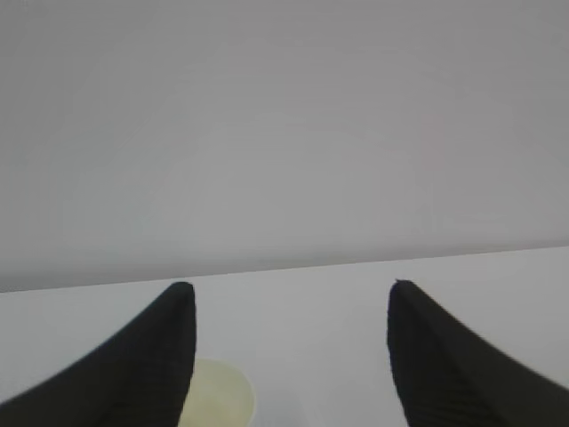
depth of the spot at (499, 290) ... 53.3 cm
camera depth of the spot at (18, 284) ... 48.7 cm
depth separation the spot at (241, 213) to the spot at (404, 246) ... 8.3 cm
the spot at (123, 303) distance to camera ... 45.4 cm
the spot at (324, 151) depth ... 50.0 cm
